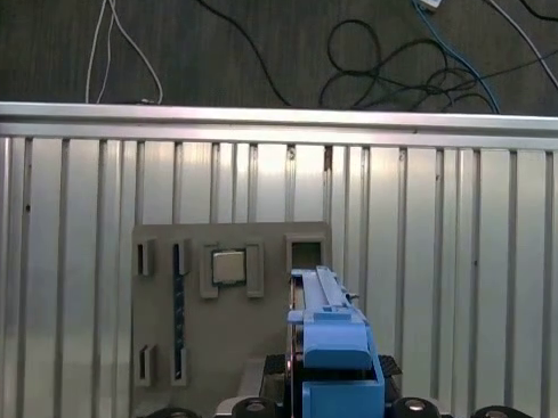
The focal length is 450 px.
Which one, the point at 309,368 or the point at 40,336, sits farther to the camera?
the point at 40,336

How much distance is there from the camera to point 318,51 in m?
1.323

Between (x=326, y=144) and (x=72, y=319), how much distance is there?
0.329 m

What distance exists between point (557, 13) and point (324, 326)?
5.193ft

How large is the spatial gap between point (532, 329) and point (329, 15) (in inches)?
43.63

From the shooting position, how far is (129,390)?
1.595ft

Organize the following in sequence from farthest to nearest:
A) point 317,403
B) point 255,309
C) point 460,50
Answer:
point 460,50
point 255,309
point 317,403

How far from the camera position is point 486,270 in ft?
1.568

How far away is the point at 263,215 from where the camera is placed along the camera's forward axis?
1.588ft

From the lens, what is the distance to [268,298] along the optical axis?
18.66 inches

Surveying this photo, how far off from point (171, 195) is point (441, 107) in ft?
3.466

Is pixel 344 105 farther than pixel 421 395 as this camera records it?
Yes

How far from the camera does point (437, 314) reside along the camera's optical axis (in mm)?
482

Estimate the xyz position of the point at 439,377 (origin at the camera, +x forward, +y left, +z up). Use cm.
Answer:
(47.8, -17.2, -18.1)

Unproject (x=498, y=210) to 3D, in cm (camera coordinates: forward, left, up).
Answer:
(47.8, -23.7, -0.1)

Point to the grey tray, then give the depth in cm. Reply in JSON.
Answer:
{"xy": [233, 335], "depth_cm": 47.5}

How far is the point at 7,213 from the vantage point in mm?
494

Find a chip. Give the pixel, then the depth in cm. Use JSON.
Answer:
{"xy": [229, 267], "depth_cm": 46.7}

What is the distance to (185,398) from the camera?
0.474 m
